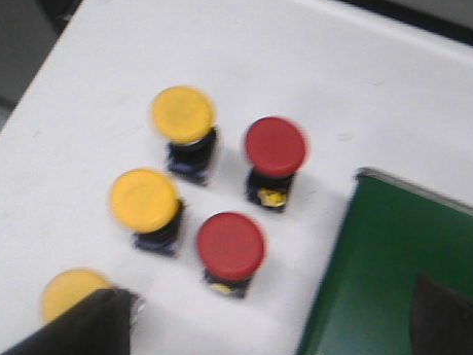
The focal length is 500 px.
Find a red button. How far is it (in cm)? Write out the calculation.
Location: (229, 239)
Edges: (230, 212), (230, 280)
Apparent size = 280 - 212 = 68 px
Physical size ≈ 3.7 cm
Depth = focal length · physical size / apparent size = 500 · 3.7 / 68 = 27.2 cm
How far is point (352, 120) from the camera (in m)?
0.377
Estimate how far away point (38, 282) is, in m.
0.332
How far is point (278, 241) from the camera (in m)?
0.346
